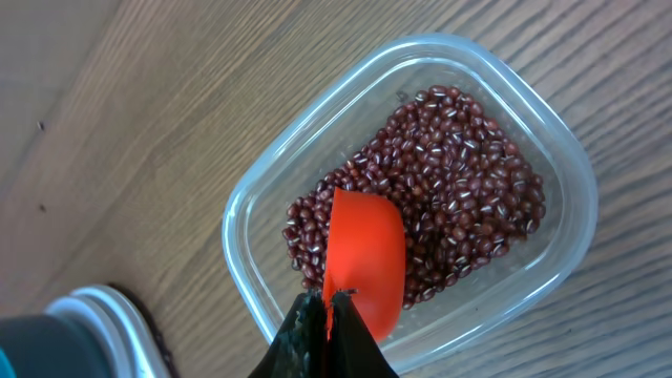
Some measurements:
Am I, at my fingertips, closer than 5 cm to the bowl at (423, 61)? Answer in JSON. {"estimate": false}
